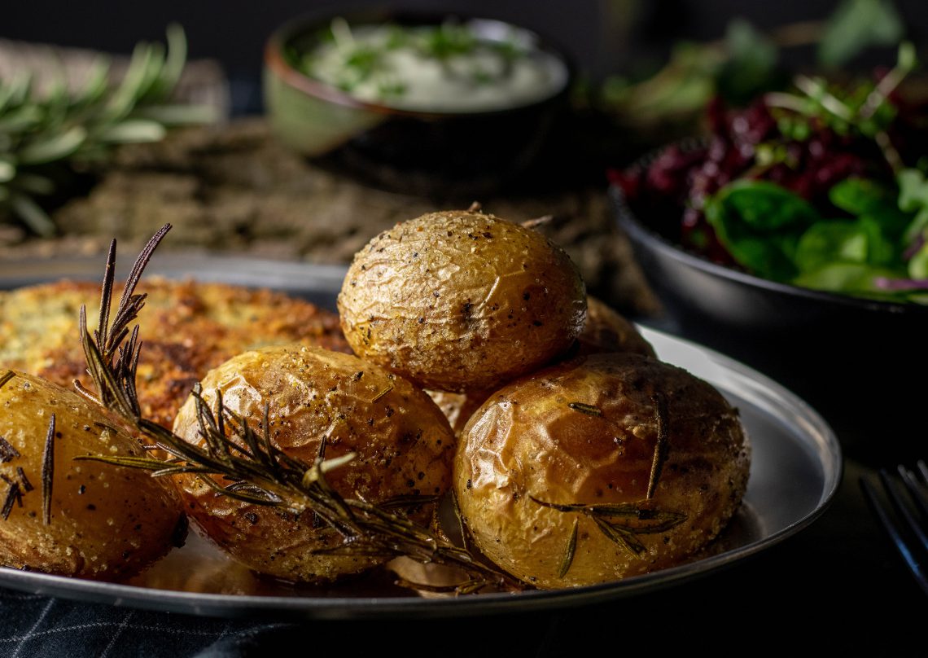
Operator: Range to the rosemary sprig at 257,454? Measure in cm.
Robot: 27.3 centimeters
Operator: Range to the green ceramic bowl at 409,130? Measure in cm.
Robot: 55.0 centimeters
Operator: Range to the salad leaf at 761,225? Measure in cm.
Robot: 43.1 centimeters
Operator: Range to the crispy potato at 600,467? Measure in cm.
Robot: 28.2 centimeters
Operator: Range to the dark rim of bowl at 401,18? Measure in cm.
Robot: 66.6 centimeters
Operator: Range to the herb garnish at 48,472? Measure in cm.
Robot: 27.5 centimeters
